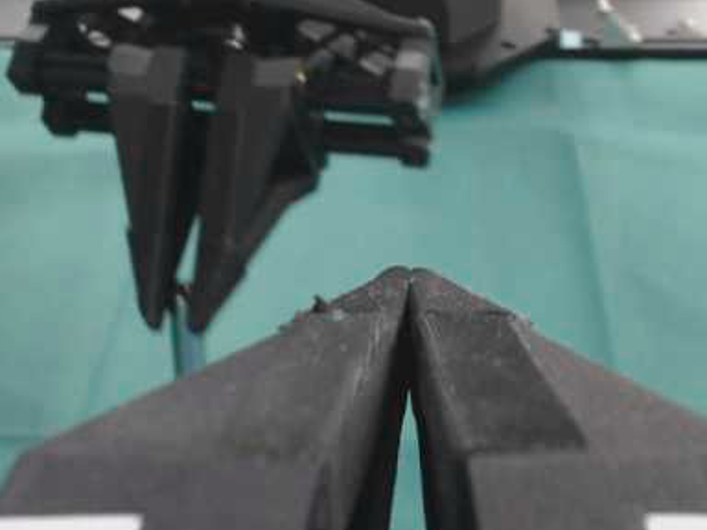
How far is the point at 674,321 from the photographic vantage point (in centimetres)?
51.9

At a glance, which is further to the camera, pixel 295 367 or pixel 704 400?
pixel 704 400

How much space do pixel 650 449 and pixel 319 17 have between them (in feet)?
0.972

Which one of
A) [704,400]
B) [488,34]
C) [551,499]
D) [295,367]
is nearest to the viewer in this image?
[551,499]

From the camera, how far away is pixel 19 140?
25.11 inches

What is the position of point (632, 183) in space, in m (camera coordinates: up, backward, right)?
(0.043, -0.604, 0.145)

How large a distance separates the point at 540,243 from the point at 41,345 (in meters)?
0.235

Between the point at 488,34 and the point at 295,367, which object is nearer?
the point at 295,367

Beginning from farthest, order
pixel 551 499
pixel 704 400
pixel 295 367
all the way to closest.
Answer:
pixel 704 400 > pixel 295 367 > pixel 551 499

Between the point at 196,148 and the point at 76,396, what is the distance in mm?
204

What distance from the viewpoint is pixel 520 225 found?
0.573 metres

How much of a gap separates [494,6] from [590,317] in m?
0.248

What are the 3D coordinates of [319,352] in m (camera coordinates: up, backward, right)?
(-0.006, -0.087, -0.003)

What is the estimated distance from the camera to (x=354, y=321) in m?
0.097

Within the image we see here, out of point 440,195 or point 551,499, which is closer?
point 551,499

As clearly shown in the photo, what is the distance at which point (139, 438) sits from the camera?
6.6 cm

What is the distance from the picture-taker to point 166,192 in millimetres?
314

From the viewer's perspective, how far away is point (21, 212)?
1.933ft

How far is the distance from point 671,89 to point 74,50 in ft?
1.377

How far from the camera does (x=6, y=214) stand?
588 millimetres

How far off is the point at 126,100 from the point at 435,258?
0.856 ft

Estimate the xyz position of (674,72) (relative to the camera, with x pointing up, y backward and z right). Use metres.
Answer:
(0.114, -0.688, 0.190)

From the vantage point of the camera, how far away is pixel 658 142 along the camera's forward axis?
0.632 meters
